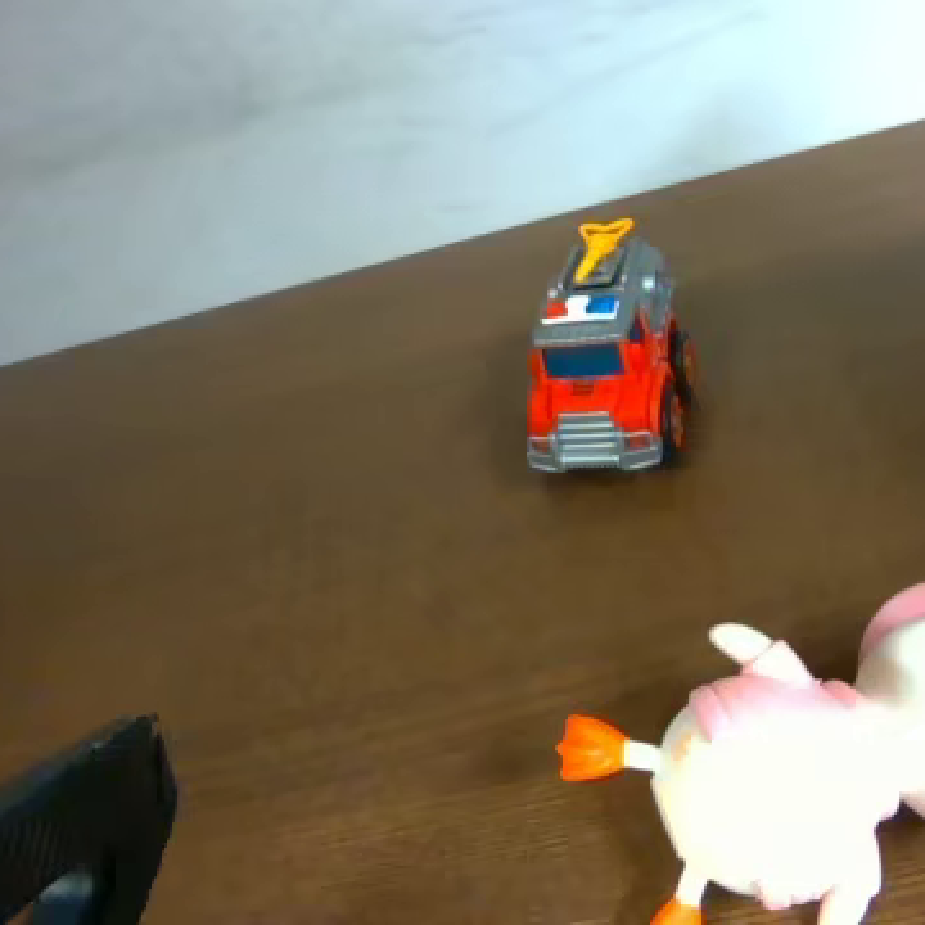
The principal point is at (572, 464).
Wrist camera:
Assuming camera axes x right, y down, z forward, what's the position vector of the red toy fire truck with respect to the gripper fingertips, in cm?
(1.6, -7.3, 22.8)
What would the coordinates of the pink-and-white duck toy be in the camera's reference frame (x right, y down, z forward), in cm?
(5.1, 6.7, 19.2)
